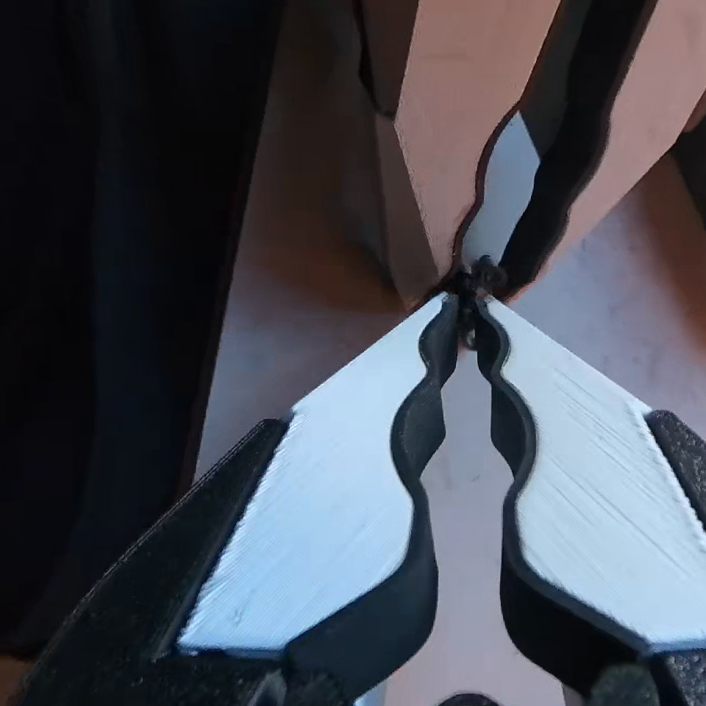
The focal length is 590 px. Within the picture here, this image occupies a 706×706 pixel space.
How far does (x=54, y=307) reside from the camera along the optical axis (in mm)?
204

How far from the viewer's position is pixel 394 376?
0.106m

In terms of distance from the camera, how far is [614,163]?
124mm

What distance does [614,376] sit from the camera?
0.187 meters

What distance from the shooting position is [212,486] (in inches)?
3.47

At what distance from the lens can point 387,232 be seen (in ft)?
0.442

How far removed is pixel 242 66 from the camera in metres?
0.228

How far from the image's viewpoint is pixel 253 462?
9.1 cm

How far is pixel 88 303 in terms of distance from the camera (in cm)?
21.3
